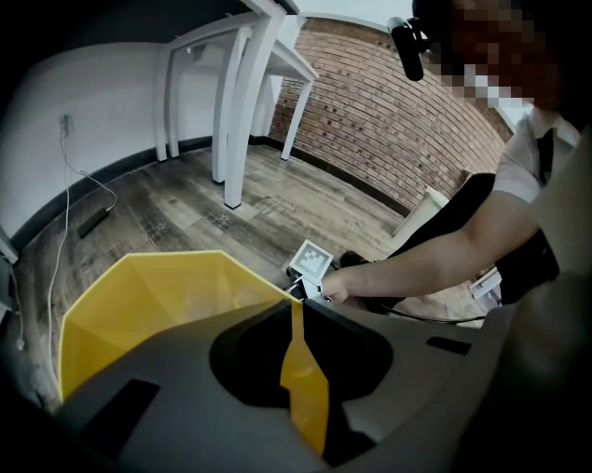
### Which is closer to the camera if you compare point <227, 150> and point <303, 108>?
Point <227, 150>

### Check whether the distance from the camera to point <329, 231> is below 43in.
Yes

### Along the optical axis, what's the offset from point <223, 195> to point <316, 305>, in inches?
Roughly -20.1in

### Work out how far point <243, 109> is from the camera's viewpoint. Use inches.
Roughly 12.0in

